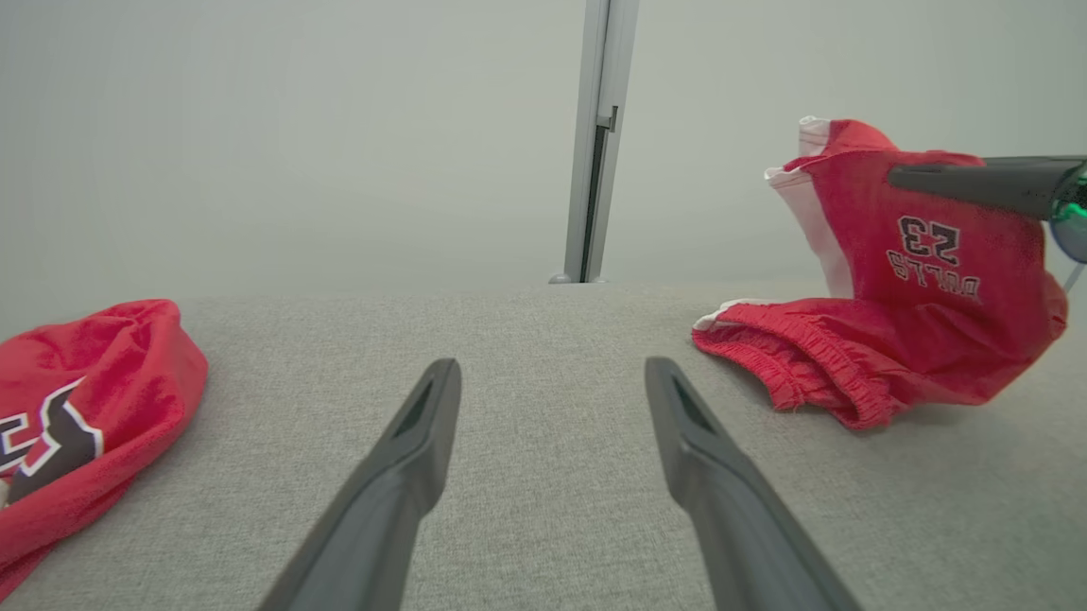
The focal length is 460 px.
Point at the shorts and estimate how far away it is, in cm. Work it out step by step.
Location: (932, 298)
Endpoints: (836, 418), (960, 154)
Apparent span = √((960 − 836)² + (418 − 154)²) = 292 px
Physical span ≈ 15.6 cm
Distance = focal length × physical span / apparent span = 460 × 15.6 / 292 = 24.6 cm
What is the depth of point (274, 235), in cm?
66.3
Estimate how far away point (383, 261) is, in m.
0.713
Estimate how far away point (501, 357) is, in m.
0.318
